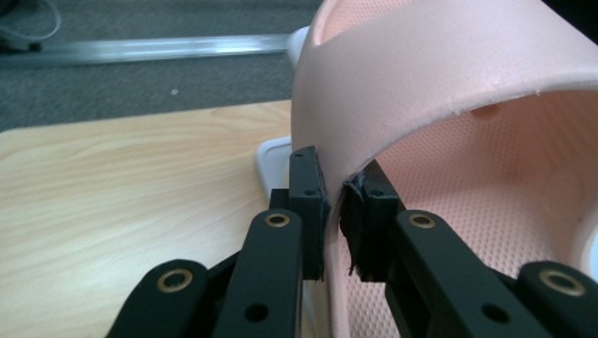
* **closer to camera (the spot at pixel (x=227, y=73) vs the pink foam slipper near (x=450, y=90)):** The pink foam slipper near (x=450, y=90)
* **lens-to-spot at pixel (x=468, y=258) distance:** 6.1 cm
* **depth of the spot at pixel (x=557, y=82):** 7.4 cm
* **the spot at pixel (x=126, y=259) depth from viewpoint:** 26.9 cm
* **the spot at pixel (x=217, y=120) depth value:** 34.3 cm
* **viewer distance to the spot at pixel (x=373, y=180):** 8.7 cm
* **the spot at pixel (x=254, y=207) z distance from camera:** 31.6 cm
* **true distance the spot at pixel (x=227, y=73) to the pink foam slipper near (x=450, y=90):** 116.9 cm
